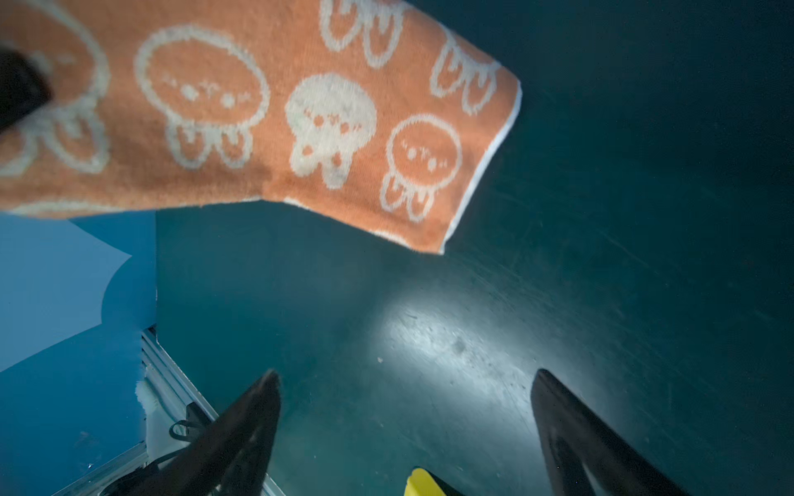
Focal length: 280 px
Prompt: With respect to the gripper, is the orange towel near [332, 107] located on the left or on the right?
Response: left

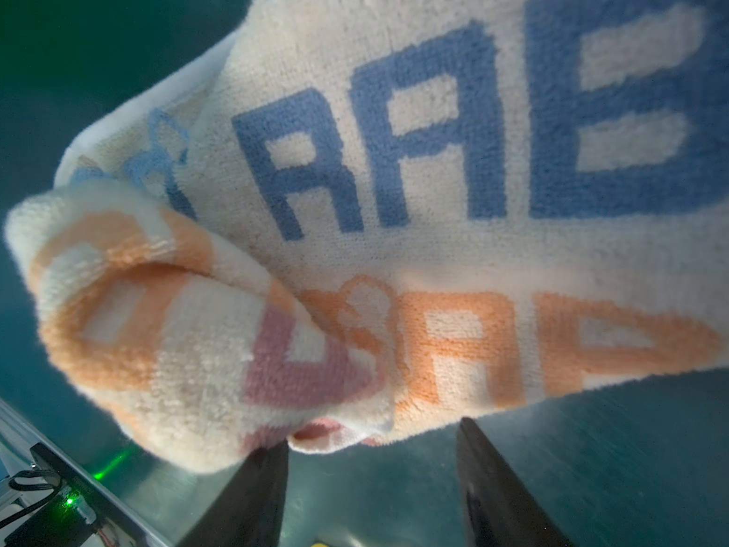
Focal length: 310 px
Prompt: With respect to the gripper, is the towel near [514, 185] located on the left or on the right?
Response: right

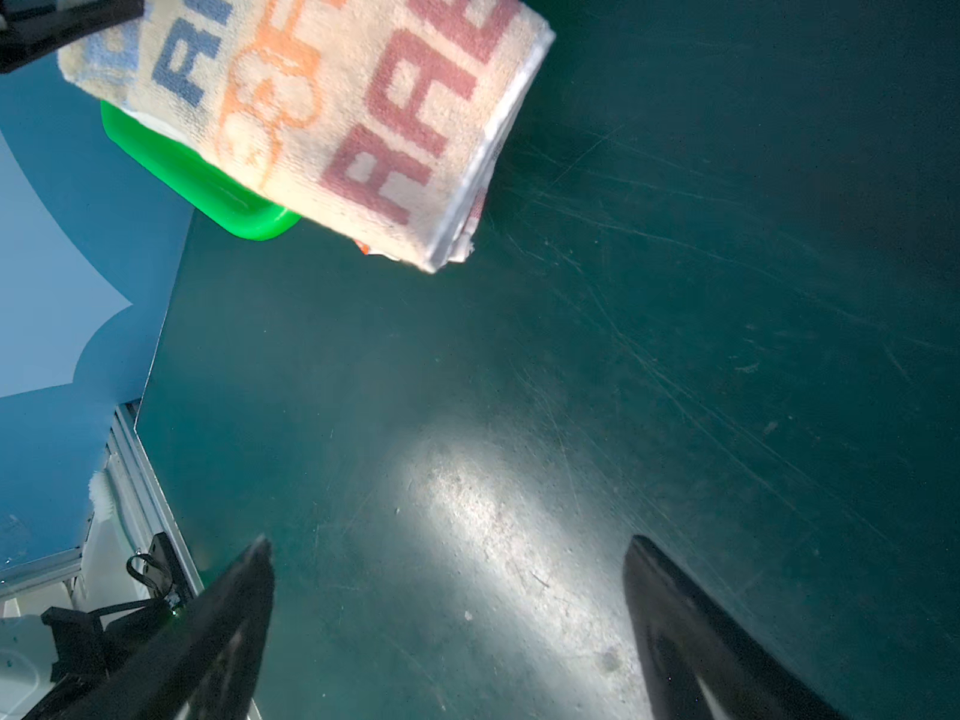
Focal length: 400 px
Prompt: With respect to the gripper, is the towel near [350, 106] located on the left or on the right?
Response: left

